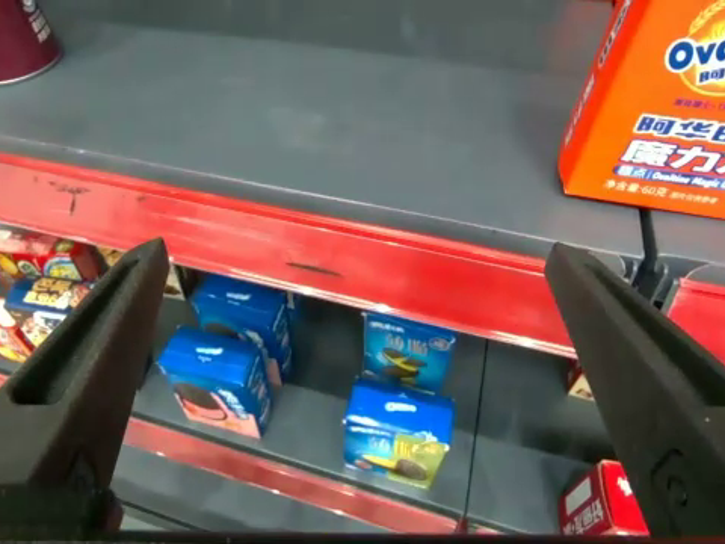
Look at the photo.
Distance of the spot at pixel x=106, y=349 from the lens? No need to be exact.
0.08 metres
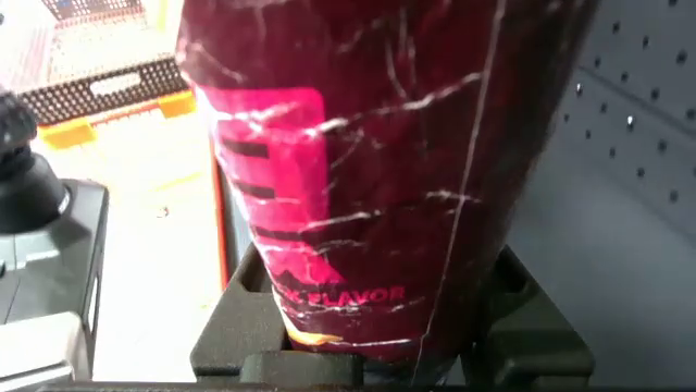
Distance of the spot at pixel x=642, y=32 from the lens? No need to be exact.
0.24 metres
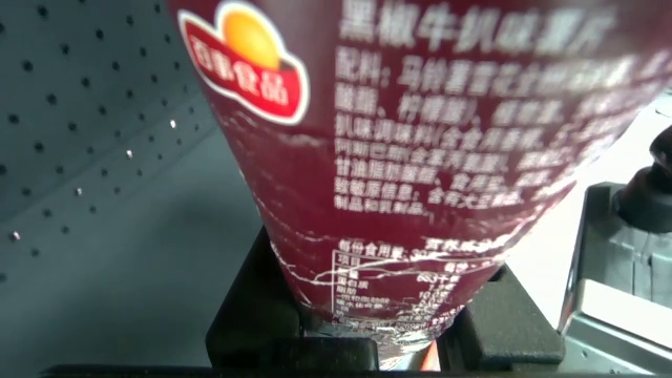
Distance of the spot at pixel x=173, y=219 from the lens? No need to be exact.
0.36 metres
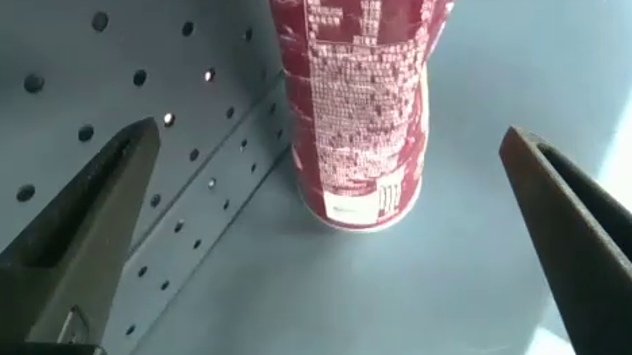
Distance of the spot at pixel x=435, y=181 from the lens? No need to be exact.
0.25 metres
